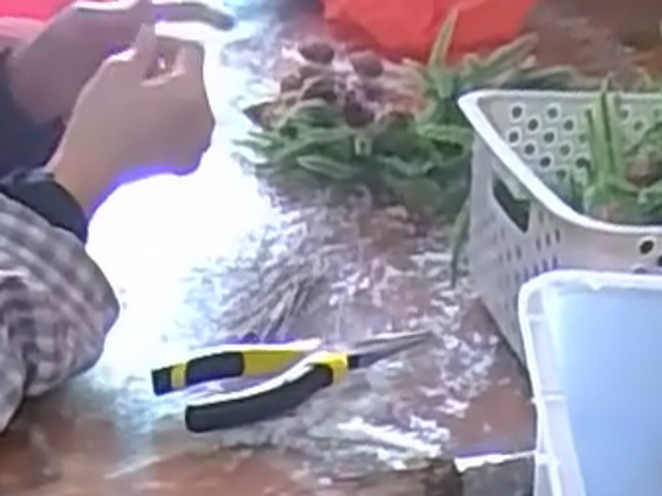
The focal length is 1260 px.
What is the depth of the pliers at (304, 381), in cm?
66.4
